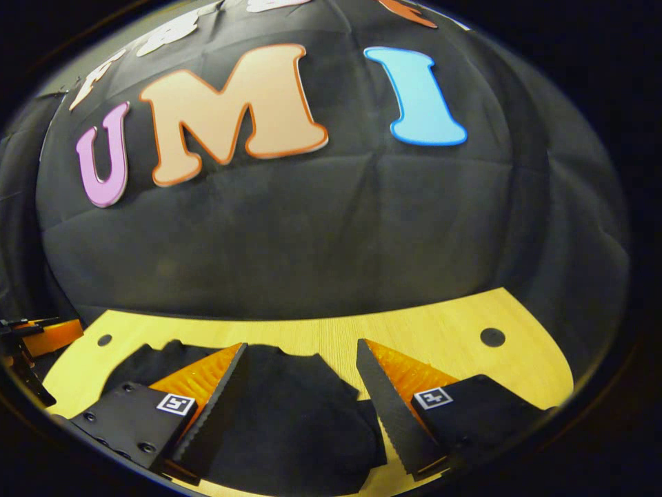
How far does point (469, 318) lie from the point of view of this shot?
Answer: 35.4 cm
Quick one: point (293, 175) or point (313, 276), which is farther out from the camera?
Answer: Point (313, 276)
Point (220, 239) is how far from the camera?
Answer: 39.8 cm
How distant is point (469, 318) from point (295, 227)?
Answer: 37.9 cm
Estimate depth: point (295, 227).
Answer: 40.2 cm
What distance separates point (214, 168) from the camera?
Answer: 35.0 cm
